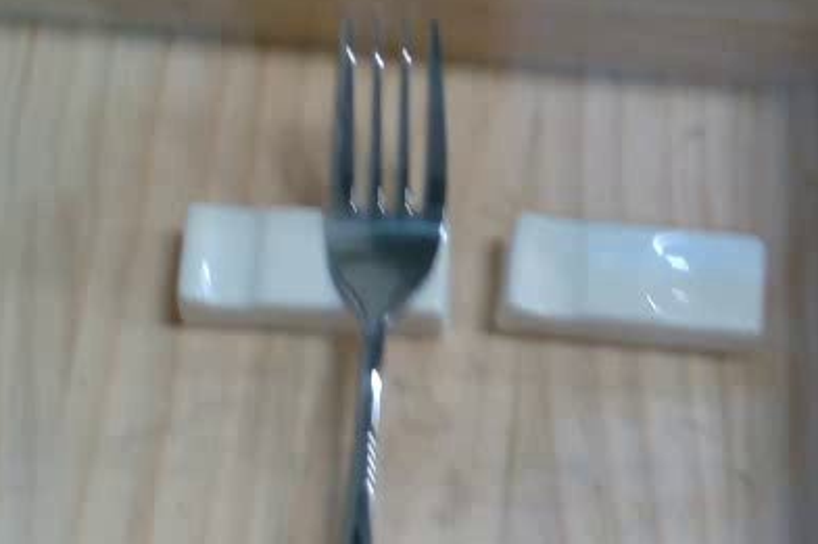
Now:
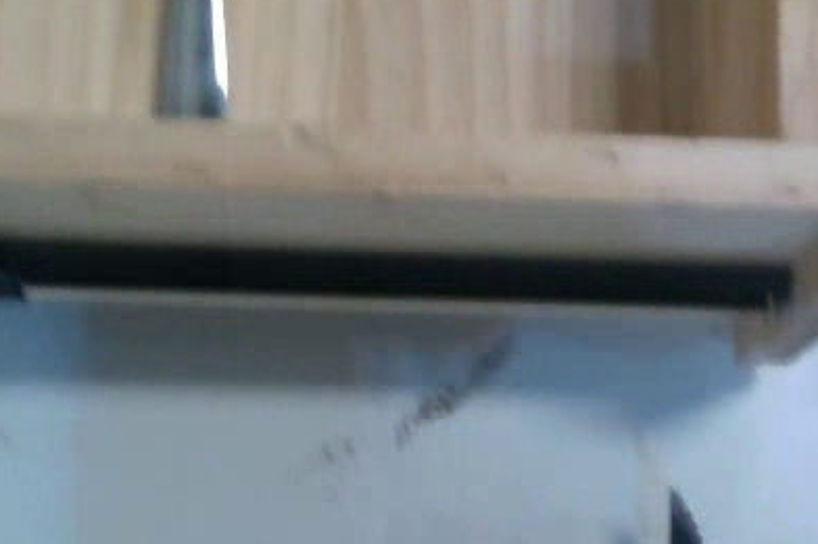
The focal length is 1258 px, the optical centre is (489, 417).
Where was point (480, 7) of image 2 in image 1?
out of view
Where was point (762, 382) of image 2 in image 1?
out of view
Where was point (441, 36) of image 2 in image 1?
out of view
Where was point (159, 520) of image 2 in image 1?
out of view
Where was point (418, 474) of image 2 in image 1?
out of view
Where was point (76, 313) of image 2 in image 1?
out of view
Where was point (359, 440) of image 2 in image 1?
out of view
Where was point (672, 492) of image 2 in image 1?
out of view
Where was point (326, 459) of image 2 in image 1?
out of view
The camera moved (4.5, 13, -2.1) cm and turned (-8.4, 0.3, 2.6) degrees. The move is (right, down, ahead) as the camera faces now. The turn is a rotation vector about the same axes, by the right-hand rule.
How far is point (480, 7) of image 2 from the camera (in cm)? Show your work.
Match in image 1: out of view, so can't triangulate
Depth ≈ 36.7 cm
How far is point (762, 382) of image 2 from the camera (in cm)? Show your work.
Match in image 1: out of view, so can't triangulate
Depth ≈ 36.9 cm
